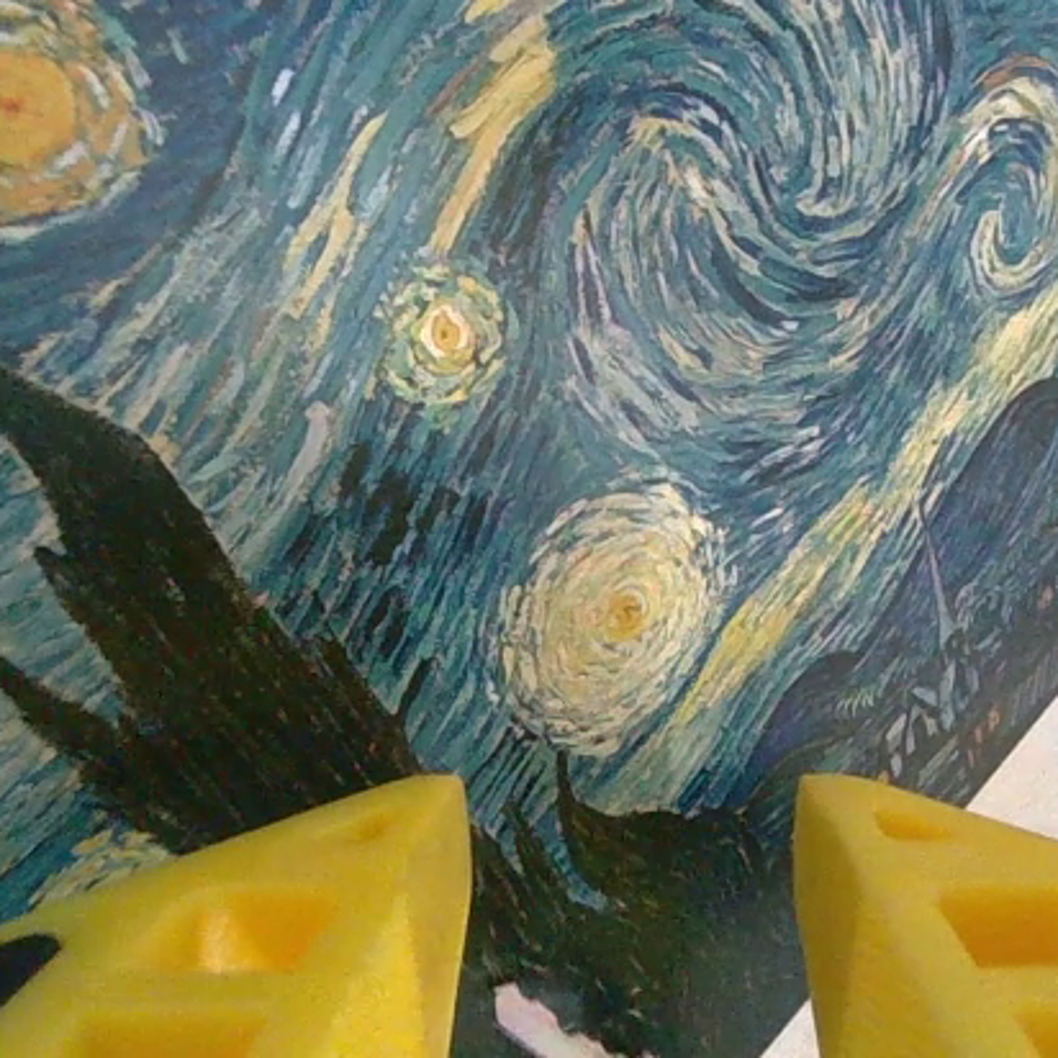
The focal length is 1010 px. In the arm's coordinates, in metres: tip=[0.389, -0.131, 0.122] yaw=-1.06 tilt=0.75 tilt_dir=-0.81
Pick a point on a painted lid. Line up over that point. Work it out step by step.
Painted lid: pixel (589, 291)
Where the gripper would land: (512, 743)
Gap right in the image ≈ 0.010 m
Gap up in the image ≈ 0.046 m
Image right, in the arm's axes = (cos(yaw), sin(yaw)) = (cos(-1.06), sin(-1.06)) = (0.489, -0.872)
Image up, in the arm's axes = (-sin(yaw), cos(yaw)) = (0.872, 0.489)
Move = gap right · image right + gap up · image up = 0.010 · (0.489, -0.872) + 0.046 · (0.872, 0.489) = (0.045, 0.014) m
New position = tip + move = (0.389, -0.131) + (0.045, 0.014) = (0.434, -0.117) m
Distance to move = √(0.045² + 0.014²) = 0.047 m
Already lined up (within 0.02 m)? 0.047 ≥ 0.02, so no
